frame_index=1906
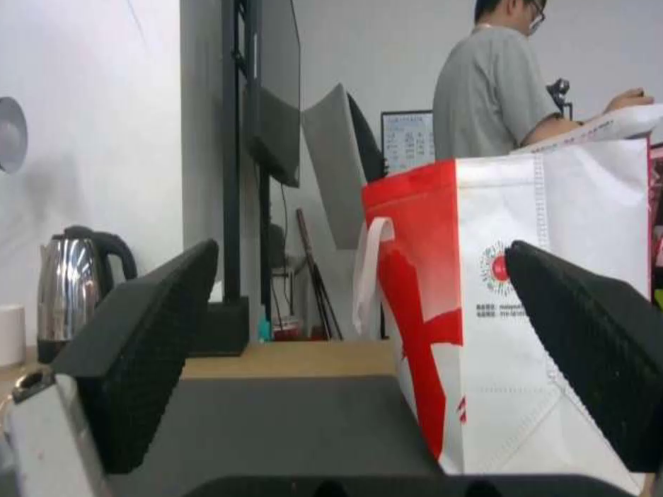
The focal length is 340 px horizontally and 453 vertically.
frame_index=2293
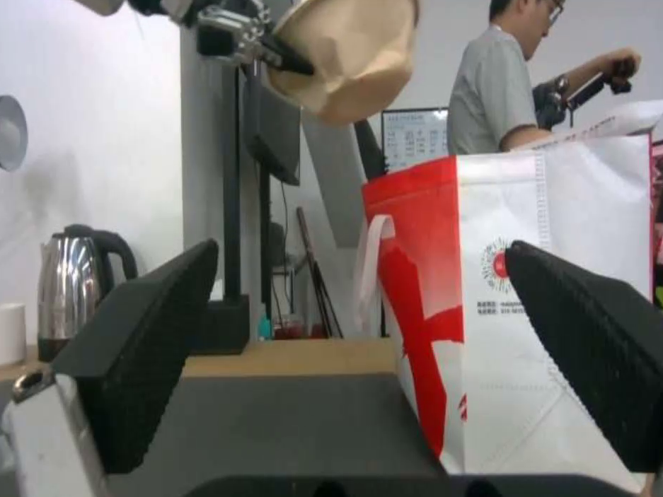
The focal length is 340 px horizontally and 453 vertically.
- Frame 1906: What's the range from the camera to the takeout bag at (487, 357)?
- 36.3 centimetres.
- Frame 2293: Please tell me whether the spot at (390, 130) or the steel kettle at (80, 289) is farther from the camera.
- The spot at (390, 130).
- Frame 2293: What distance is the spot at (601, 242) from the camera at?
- 34.1 centimetres.
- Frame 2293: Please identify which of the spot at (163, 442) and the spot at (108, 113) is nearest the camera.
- The spot at (163, 442).
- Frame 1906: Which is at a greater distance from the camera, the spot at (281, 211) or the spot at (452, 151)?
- The spot at (281, 211).
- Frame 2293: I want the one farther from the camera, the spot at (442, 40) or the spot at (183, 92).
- The spot at (442, 40).
